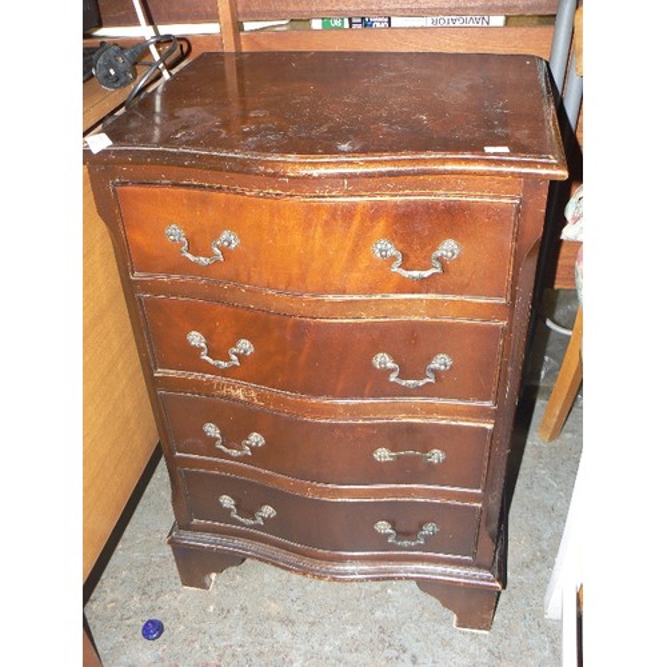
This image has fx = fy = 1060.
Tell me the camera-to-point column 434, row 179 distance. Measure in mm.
about 1052 mm
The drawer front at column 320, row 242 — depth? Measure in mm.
about 1103 mm
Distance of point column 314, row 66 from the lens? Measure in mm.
about 1287 mm
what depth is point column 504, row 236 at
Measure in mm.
about 1081 mm
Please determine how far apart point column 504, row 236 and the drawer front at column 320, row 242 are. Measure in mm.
about 190 mm
